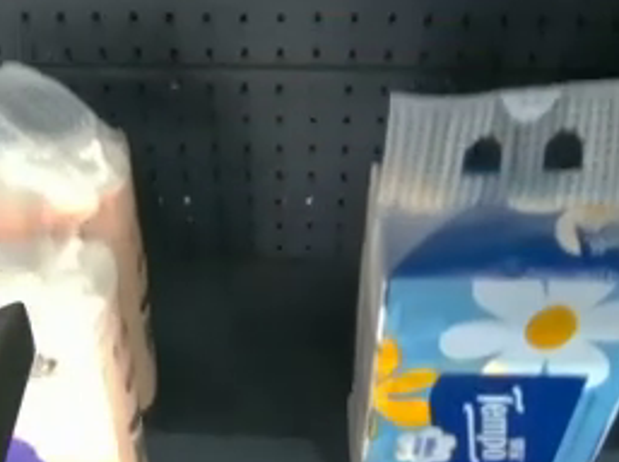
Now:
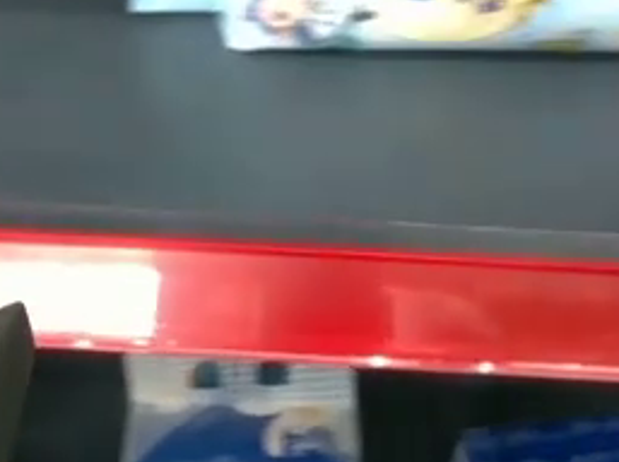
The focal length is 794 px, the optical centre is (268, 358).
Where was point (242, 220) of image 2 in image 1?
out of view
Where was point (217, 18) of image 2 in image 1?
out of view
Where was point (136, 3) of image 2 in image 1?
out of view
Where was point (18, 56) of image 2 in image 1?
out of view
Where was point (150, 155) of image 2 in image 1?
out of view
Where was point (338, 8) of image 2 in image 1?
out of view
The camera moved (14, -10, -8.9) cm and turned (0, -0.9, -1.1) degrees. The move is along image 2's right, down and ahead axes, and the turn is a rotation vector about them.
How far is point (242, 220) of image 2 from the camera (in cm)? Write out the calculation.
Match in image 1: out of view, so can't triangulate
Depth by eye ≈ 25.4 cm
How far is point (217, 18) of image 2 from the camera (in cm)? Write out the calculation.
Match in image 1: out of view, so can't triangulate
Depth by eye ≈ 34.0 cm
